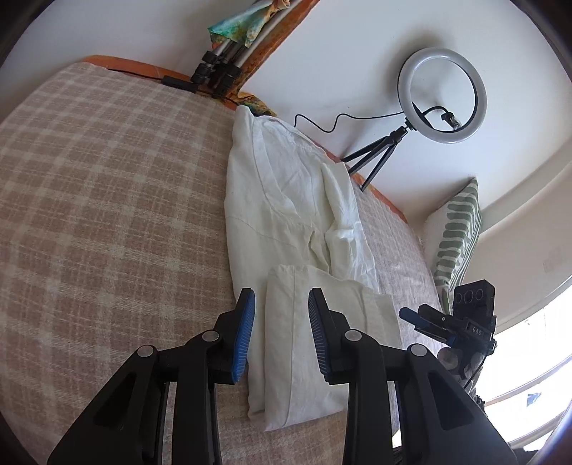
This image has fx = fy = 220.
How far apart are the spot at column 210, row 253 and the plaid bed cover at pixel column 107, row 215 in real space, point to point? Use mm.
98 millimeters

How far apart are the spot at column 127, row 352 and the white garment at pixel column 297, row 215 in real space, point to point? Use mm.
227 millimeters

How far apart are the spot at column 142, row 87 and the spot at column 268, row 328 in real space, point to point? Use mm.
359 millimeters

